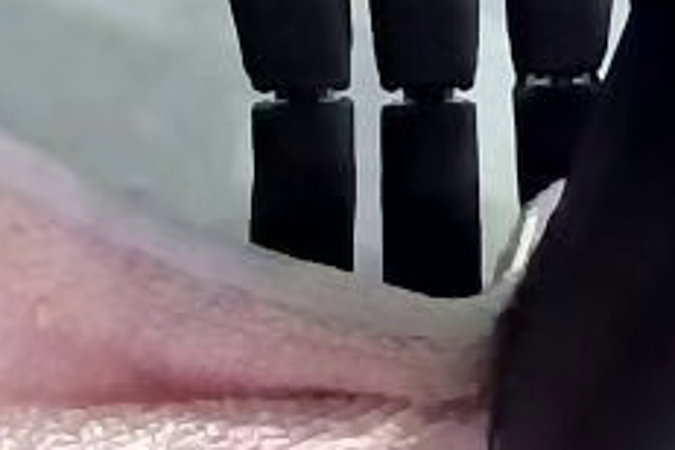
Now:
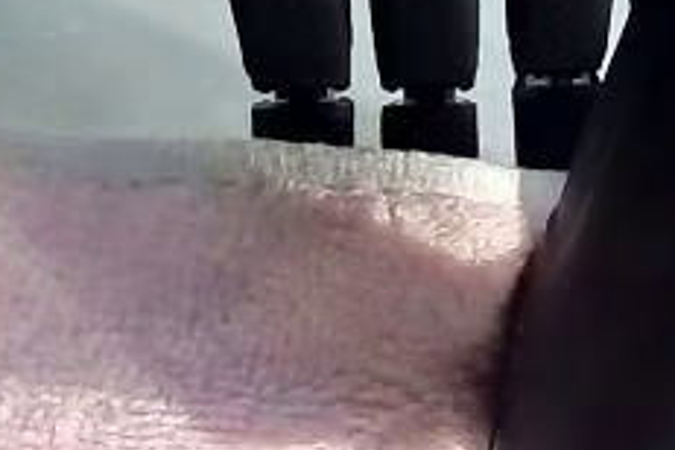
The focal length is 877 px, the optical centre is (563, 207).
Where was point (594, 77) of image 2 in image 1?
on the gripper
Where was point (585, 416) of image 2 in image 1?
on the gripper
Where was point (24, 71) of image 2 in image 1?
out of view
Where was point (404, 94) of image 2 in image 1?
on the gripper
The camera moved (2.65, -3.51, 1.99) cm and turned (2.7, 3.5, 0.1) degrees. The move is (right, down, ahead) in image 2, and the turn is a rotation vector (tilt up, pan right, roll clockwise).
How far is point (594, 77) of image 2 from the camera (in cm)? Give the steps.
Match in image 1: it moves with the camera, so can't triangulate
Depth by eye ≈ 11.2 cm
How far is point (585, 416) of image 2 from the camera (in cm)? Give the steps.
Match in image 1: it moves with the camera, so can't triangulate
Depth by eye ≈ 7.3 cm
